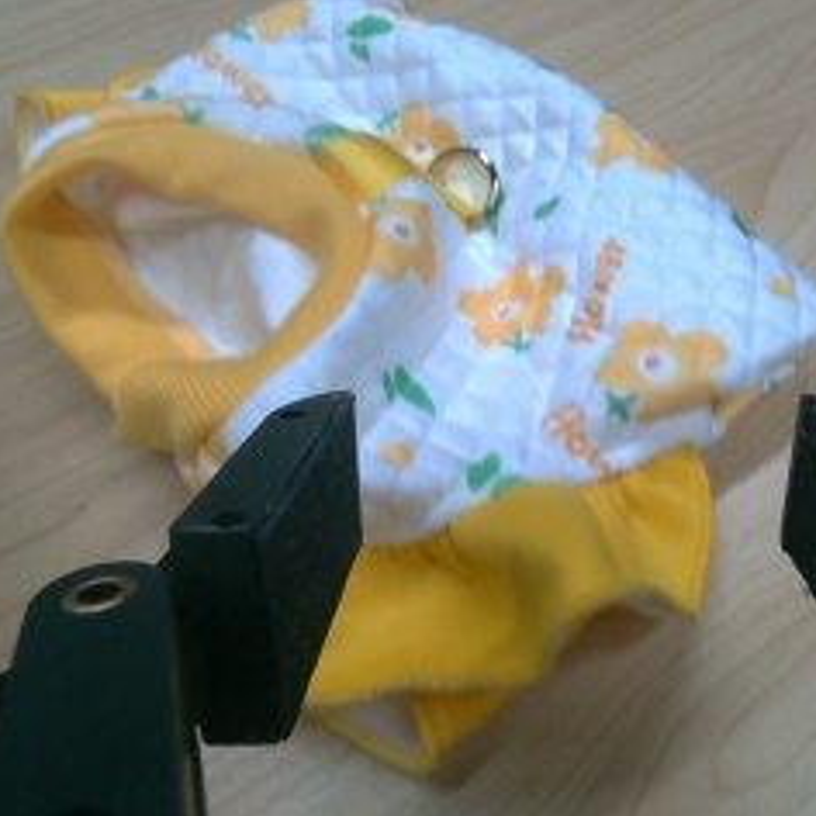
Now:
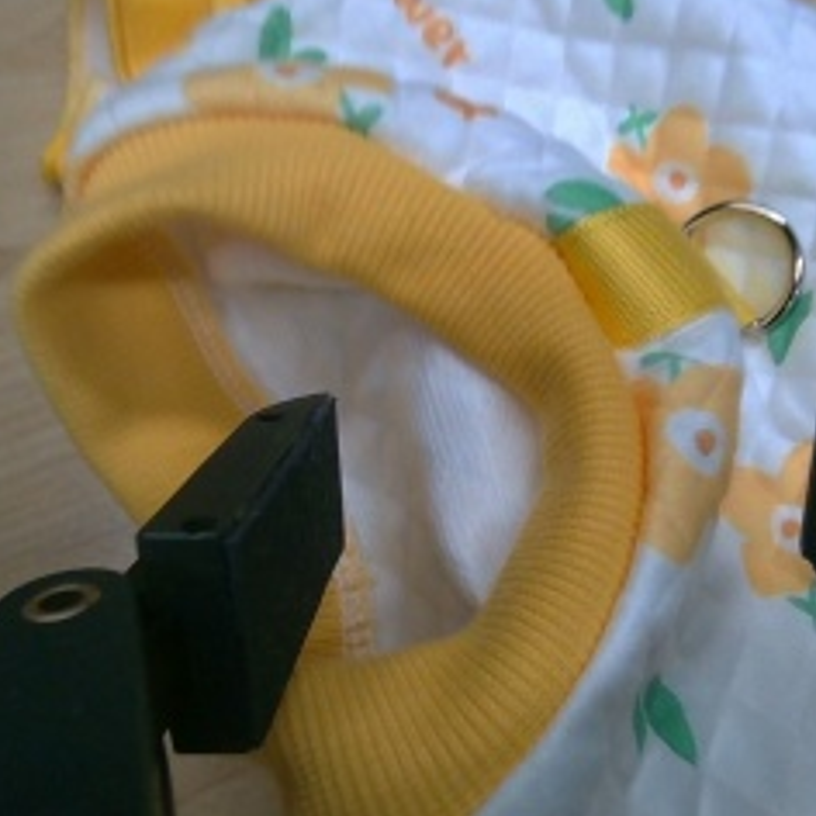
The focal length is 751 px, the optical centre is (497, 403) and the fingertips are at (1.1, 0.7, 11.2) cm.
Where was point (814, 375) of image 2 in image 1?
[509, 229]
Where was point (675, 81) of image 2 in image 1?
[403, 89]
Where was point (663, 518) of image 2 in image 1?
[376, 260]
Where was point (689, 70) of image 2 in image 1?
[409, 81]
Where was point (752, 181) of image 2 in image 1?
[458, 134]
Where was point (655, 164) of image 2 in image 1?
[404, 142]
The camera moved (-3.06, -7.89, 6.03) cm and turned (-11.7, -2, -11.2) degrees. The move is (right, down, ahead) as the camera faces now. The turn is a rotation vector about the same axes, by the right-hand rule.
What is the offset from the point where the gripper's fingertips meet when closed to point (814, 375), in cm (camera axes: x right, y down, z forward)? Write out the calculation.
Match in image 1: (509, 229)
Lens distortion: small
With the camera's turn undone = (509, 229) rotated by (11.7, 2, 11.2) degrees = (589, 66)
Parallax in y = 66 - 375 = -309 px
Pixels from centre = 66 - 403 = -337 px
Depth = (focal length × move down - pixels from centre × move ahead) / parallax = (751 × (-7.89) - (-337) × 6.03) / (-309) = (-5925.39 - (-2032.11)) / (-309) = -3893.28 / (-309) = 12.6 cm
Right of the camera = (x - centre x) × depth / focal length = (814 - 497) × 12.6 / 751 = 5.3 cm
Down from the camera = (y - centre y) × depth / focal length = (375 - 403) × 12.6 / 751 = -0.5 cm
Offset = (right, down, depth) - fingertips = (5.3, -0.5, 12.6) - (1.1, 0.7, 11.2) = (4.2, -1.2, 1.4) cm
Would the fingertips close on that exact spot? no
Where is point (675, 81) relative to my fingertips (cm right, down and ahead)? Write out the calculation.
Match in image 1: (403, 89)
Lens distortion: small
With the camera's turn undone = (403, 89) rotated by (11.7, 2, 11.2) degrees = (506, -121)
Parallax in y = -121 - 81 = -202 px
Pixels from centre = -121 - 403 = -524 px
Depth = (focal length × move down - pixels from centre × move ahead) / parallax = (751 × (-7.89) - (-524) × 6.03) / (-202) = (-5925.39 - (-3159.72)) / (-202) = -2765.67 / (-202) = 13.7 cm
Right of the camera = (x - centre x) × depth / focal length = (675 - 497) × 13.7 / 751 = 3.2 cm
Down from the camera = (y - centre y) × depth / focal length = (81 - 403) × 13.7 / 751 = -5.9 cm
Offset = (right, down, depth) - fingertips = (3.2, -5.9, 13.7) - (1.1, 0.7, 11.2) = (2.1, -6.6, 2.5) cm
Would the fingertips close on that exact spot? no
